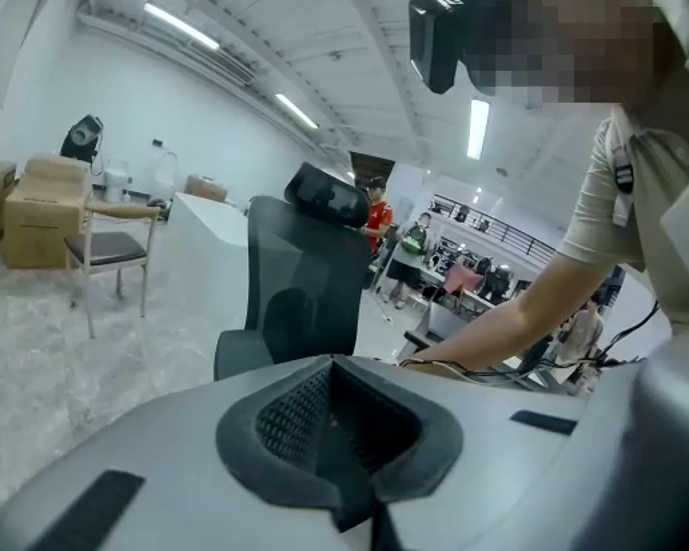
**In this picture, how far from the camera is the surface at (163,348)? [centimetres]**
Its depth is about 82.4 cm.

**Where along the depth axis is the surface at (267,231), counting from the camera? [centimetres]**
About 59.1 cm from the camera.

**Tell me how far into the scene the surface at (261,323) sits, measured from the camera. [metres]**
About 0.571 m from the camera.

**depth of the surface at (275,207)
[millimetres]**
I'd estimate 606 mm.

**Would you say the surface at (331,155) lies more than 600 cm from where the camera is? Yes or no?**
No

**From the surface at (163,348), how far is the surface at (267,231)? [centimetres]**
Close to 93.7 cm.

